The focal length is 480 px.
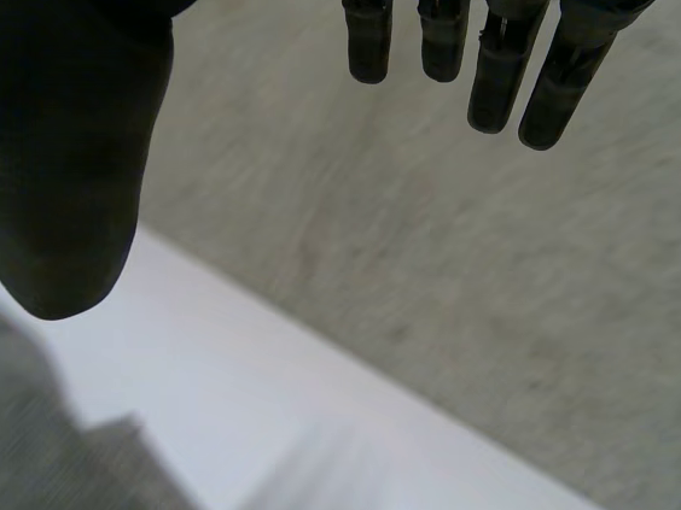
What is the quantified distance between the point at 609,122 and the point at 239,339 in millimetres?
561

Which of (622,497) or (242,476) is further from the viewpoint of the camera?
(622,497)

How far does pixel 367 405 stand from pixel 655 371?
38.0 centimetres

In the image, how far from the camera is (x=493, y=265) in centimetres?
66.3

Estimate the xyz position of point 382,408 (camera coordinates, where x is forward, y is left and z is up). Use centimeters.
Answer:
(64.9, -5.7, -20.8)

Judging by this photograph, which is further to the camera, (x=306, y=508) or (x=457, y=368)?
(x=457, y=368)

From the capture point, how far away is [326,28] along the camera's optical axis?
69.7 centimetres

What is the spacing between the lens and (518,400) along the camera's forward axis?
67.5 centimetres

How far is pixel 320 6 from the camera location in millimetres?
696

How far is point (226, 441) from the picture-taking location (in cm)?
47.9

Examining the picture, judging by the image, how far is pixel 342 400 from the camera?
621 millimetres

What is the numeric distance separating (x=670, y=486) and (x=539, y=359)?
23.3cm

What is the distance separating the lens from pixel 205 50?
764 millimetres

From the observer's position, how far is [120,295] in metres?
0.64

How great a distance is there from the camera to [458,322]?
688 millimetres

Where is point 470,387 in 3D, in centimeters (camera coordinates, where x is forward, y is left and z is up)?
(69.5, -19.0, -19.4)

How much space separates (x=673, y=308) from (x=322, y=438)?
0.47 metres

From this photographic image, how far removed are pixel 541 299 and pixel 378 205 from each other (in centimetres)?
26.4

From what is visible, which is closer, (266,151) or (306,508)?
(306,508)

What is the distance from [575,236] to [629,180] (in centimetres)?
9.6

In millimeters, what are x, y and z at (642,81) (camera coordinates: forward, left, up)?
(578, -377, 217)
